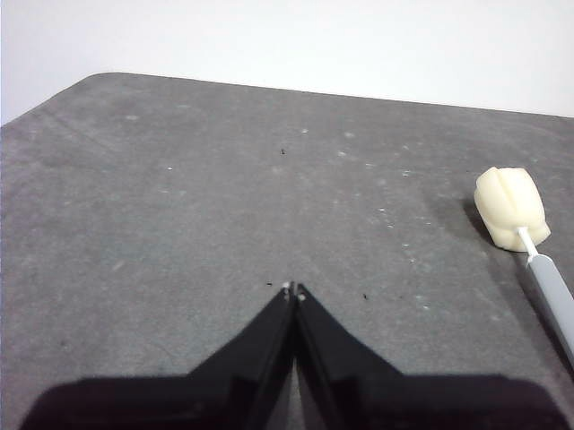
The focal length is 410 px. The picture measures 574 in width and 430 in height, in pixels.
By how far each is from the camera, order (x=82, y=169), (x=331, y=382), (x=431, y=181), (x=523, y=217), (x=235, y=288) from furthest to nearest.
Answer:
(x=431, y=181) → (x=82, y=169) → (x=523, y=217) → (x=235, y=288) → (x=331, y=382)

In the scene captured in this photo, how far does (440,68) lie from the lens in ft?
2.307

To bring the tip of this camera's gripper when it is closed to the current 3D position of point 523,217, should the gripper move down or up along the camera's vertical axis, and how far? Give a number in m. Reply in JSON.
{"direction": "up", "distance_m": 0.025}

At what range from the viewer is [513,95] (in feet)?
2.388

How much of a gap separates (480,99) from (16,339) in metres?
0.754

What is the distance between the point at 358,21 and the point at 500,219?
0.442 meters

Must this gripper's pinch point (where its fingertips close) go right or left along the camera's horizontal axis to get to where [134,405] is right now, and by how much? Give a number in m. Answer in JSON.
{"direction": "left", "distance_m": 0.020}

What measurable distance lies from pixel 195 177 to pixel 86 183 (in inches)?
4.09

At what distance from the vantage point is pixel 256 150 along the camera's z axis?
0.502 metres

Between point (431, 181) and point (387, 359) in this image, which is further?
point (431, 181)

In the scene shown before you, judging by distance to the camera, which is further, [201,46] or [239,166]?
[201,46]

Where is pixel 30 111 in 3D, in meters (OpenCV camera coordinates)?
(-0.346, -0.137, 0.538)

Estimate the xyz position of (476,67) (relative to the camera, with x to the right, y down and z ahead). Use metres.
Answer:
(0.313, -0.254, 0.701)

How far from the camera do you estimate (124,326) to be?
258 millimetres

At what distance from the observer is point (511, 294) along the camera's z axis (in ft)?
1.051

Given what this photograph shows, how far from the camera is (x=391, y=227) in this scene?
1.268 feet

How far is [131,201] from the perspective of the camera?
1.244 ft

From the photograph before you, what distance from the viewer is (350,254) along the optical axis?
0.343 meters

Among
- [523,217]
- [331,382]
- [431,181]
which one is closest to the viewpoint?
[331,382]

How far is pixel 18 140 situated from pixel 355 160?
1.288 ft

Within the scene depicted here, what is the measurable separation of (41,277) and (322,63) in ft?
1.839

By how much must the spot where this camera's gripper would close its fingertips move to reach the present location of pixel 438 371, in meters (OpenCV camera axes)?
(0.089, 0.069, 0.119)

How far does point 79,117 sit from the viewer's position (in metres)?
0.535

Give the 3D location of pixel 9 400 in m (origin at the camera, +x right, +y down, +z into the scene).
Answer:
(-0.147, 0.096, 0.210)

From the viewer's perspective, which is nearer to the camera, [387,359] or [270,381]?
[270,381]

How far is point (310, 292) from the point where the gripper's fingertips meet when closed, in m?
0.170

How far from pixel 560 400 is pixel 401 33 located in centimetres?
59.6
